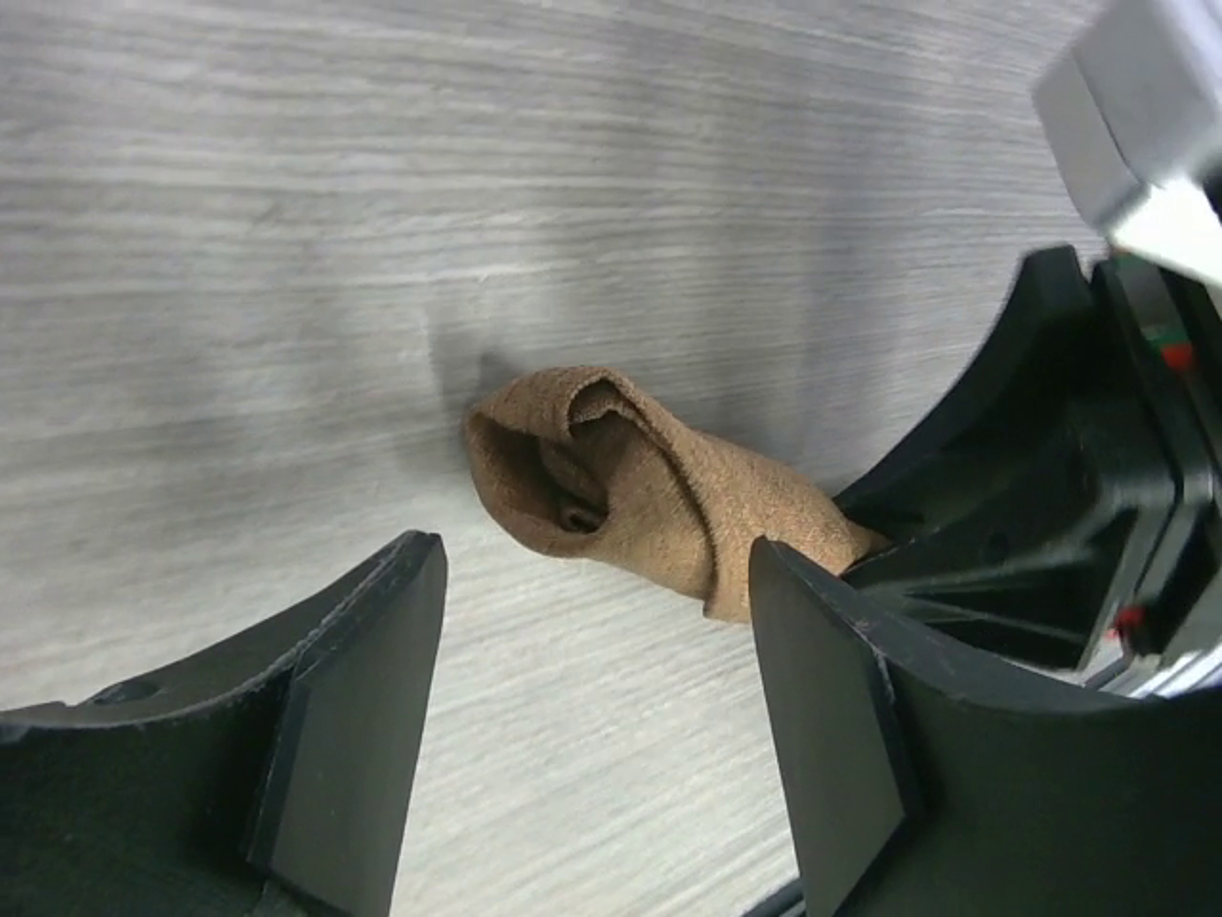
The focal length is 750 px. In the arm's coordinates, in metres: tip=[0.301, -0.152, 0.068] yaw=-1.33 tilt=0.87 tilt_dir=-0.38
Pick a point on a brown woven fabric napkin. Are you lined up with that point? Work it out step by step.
Brown woven fabric napkin: at (587, 469)
Spot straight below the gripper: (502, 509)
Error right in the picture ≈ 0.020 m
Error up in the picture ≈ 0.009 m
Picture right, in the arm's axes = (cos(yaw), sin(yaw)) = (cos(-1.33), sin(-1.33)) = (0.238, -0.971)
Picture up, in the arm's axes = (-sin(yaw), cos(yaw)) = (0.971, 0.238)
Move = error right * picture right + error up * picture up = 0.020 * (0.238, -0.971) + 0.009 * (0.971, 0.238) = (0.013, -0.017) m
Target = tip + move = (0.301, -0.152) + (0.013, -0.017) = (0.314, -0.169) m
Distance to move = sqrt(0.013^2 + (-0.017)^2) = 0.021 m
Lined up (within 0.02 m)? 0.021 >= 0.02, so no
